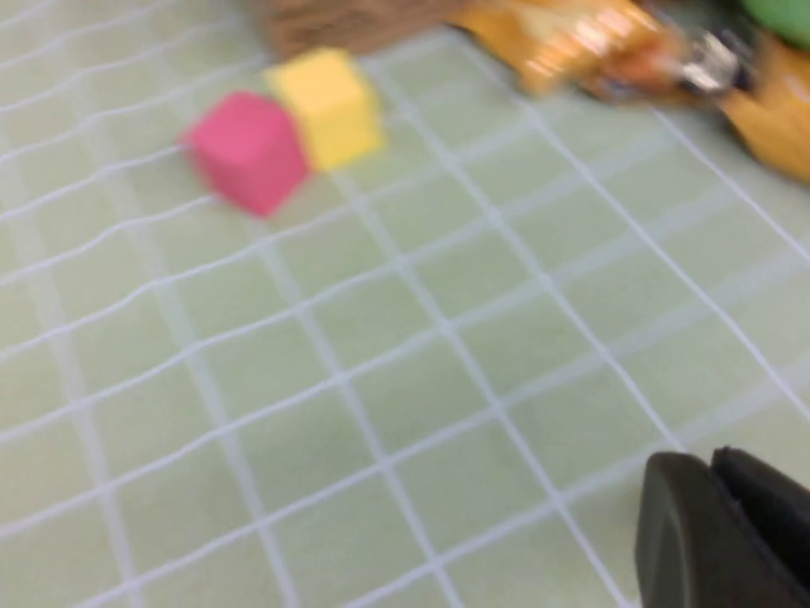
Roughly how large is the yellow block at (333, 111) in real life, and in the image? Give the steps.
Actual span ≈ 5.5 cm
Edge pixels: (302, 54), (358, 156)
Span in the image = √((358 − 302)² + (156 − 54)²) = 116 px
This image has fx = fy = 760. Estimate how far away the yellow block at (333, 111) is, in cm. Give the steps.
Depth = focal length × actual span / span in the image = 760 × 5.5 / 116 = 36.0 cm
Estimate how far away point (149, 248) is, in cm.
36.6
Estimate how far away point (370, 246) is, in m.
0.358
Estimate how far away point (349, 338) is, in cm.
32.8
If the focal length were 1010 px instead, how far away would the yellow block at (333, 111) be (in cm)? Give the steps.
Depth = focal length × actual span / span in the image = 1010 × 5.5 / 116 = 47.9 cm
